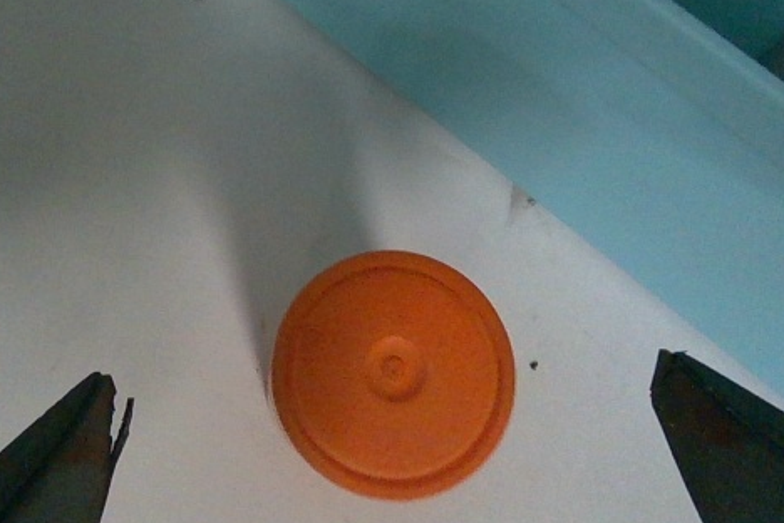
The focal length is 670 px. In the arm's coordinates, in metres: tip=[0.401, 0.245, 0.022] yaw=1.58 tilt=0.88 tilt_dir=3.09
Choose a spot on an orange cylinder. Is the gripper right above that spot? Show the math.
Orange cylinder: pixel (394, 371)
Where the gripper would land: (337, 393)
Offset right in the picture ≈ 0.010 m
Offset up in the picture ≈ 0.005 m
Picture right, in the arm's axes = (cos(yaw), sin(yaw)) = (cos(1.58), sin(1.58)) = (-0.009, 1.000)
Picture up, in the arm's axes = (-sin(yaw), cos(yaw)) = (-1.000, -0.009)
Move = offset right × picture right + offset up × picture up = 0.010 × (-0.009, 1.000) + 0.005 × (-1.000, -0.009) = (-0.005, 0.010) m
Goal = tip + move = (0.401, 0.245) + (-0.005, 0.010) = (0.396, 0.255) m
Distance to move = √((-0.005)² + 0.010²) = 0.011 m
Lined up (within 0.02 m)? 0.011 < 0.02, so yes
